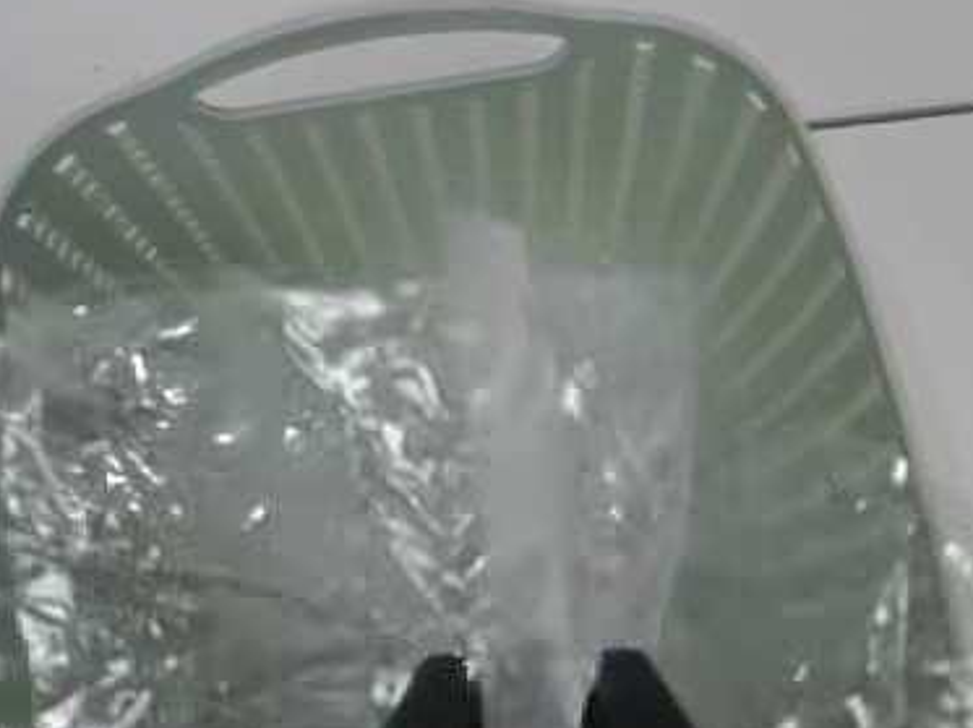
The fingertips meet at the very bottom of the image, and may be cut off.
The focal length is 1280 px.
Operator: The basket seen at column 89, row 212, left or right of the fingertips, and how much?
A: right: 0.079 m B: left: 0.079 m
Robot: B
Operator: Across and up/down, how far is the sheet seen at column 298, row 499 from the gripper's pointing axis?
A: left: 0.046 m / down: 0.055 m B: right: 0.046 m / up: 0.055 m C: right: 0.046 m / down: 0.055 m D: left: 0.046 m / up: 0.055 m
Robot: A
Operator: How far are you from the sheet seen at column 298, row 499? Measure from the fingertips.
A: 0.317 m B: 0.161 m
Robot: B
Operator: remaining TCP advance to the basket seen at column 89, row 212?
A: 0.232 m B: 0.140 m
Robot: B
